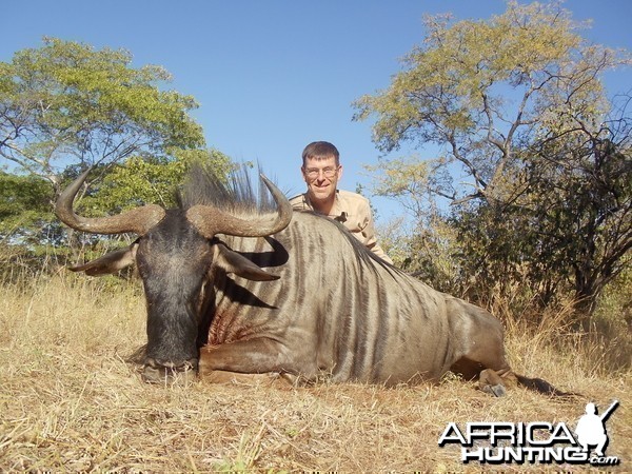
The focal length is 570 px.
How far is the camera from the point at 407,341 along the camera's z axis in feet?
13.3

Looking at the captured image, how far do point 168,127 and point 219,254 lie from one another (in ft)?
42.2

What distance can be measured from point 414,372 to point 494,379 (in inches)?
23.6

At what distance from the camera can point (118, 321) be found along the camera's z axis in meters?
5.36

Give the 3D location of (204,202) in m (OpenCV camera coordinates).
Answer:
(-0.76, -0.24, 3.93)

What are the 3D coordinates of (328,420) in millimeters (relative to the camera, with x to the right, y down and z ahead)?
(54, 815, 2539)

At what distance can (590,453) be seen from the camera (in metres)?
2.51

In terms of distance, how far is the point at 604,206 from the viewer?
572 centimetres

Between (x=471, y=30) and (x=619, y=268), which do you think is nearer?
(x=619, y=268)

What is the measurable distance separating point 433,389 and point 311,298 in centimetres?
112

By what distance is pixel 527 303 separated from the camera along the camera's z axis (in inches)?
243

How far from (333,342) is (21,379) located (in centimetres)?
182

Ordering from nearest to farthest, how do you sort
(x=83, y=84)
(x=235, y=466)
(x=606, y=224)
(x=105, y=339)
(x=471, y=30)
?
(x=235, y=466) < (x=105, y=339) < (x=606, y=224) < (x=83, y=84) < (x=471, y=30)

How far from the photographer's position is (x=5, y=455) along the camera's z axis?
188 cm

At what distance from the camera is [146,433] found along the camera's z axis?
7.24ft

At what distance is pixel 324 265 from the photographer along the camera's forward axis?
151 inches

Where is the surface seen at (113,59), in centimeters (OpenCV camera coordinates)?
(-589, -516, 1664)

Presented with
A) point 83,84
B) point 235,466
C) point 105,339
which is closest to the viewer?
point 235,466

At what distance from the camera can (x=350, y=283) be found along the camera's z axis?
3938 mm

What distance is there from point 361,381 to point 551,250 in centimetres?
327

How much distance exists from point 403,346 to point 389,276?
1.76 feet

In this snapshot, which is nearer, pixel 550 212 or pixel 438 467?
pixel 438 467
